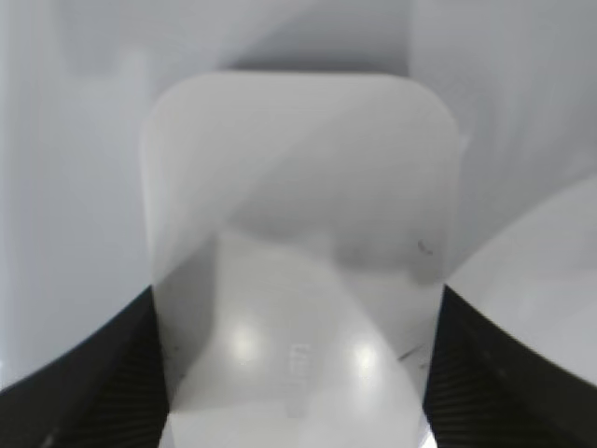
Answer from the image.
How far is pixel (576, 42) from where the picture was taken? 9.9 centimeters.
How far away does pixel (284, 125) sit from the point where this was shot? 8.5 centimeters.
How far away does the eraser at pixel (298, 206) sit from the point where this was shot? 9.0 centimeters.
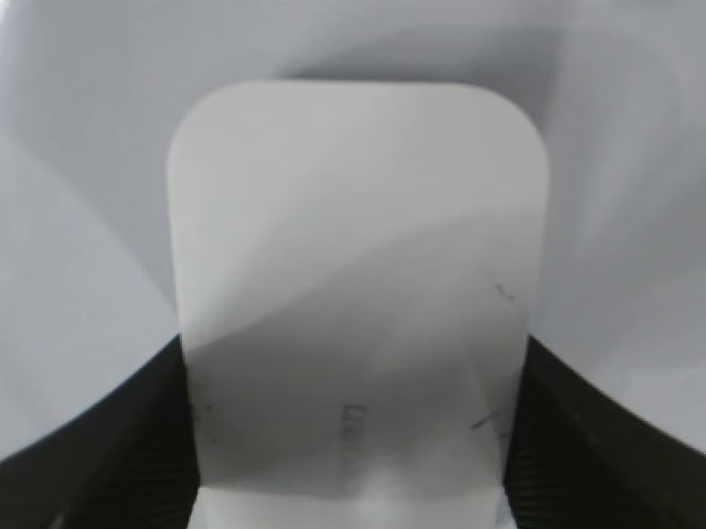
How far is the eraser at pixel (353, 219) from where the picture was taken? 8.9 centimeters.
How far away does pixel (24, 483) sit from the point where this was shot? 6.6 centimeters.
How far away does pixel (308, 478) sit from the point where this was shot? 10.5 centimeters.
